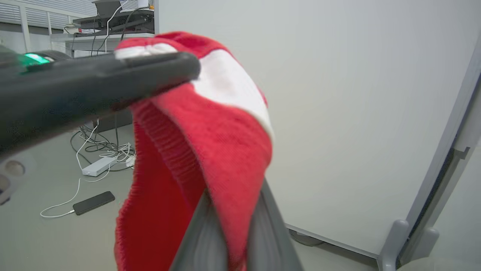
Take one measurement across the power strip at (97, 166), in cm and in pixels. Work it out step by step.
Physical span ≈ 19.7 cm
Endpoints: (85, 174), (115, 157)
Span in pixels = sqrt((115 - 85)^2 + (174 - 157)^2) = 34 px
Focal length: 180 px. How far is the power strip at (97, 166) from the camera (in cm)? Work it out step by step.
Distance from the camera = focal length * physical span / span in pixels = 180 * 19.7 / 34 = 104.3 cm
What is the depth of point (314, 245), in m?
0.721
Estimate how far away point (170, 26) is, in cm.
69.6
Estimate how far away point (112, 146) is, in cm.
141.1
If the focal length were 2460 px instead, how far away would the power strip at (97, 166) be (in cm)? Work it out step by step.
Distance from the camera = focal length * physical span / span in pixels = 2460 * 19.7 / 34 = 1425.4 cm
